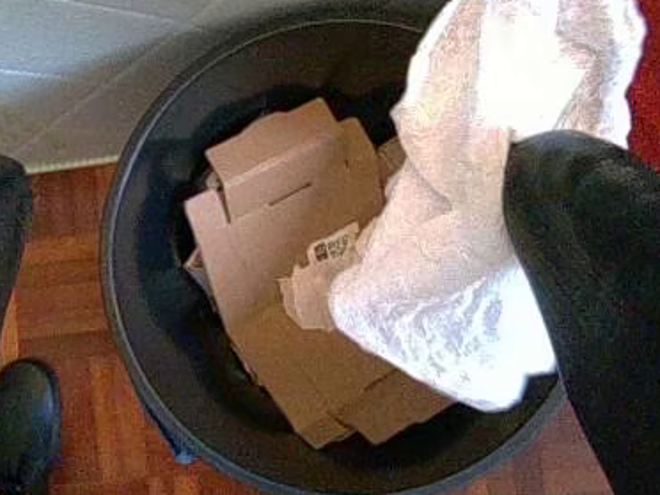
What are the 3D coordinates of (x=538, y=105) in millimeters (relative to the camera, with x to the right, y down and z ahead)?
(32, -22, 115)

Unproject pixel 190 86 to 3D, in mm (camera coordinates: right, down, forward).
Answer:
(-89, -103, 445)

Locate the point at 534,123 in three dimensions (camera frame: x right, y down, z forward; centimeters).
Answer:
(3.2, -1.9, 11.4)

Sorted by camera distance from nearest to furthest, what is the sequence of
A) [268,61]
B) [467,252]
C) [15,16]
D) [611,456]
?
1. [611,456]
2. [467,252]
3. [15,16]
4. [268,61]

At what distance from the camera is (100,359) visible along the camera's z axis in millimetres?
708

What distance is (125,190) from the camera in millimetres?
432

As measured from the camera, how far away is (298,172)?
0.536 meters

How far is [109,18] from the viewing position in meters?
0.401

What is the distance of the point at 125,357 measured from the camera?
41.7cm

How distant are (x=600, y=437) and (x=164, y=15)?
1.271ft

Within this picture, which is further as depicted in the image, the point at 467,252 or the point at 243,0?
the point at 243,0

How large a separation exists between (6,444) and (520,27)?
0.691 m

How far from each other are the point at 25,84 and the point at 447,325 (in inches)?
17.21

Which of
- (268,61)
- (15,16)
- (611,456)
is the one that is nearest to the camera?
(611,456)

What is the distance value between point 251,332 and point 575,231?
18.00 inches

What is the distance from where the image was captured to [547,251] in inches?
3.62

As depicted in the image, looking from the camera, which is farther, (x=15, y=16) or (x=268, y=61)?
(x=268, y=61)

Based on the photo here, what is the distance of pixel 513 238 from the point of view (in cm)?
10.4

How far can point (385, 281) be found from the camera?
0.442 feet

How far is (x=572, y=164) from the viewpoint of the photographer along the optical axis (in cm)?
9.0

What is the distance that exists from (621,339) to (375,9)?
1.293 feet

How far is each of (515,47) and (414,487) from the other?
351 mm

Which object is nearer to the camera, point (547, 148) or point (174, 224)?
point (547, 148)
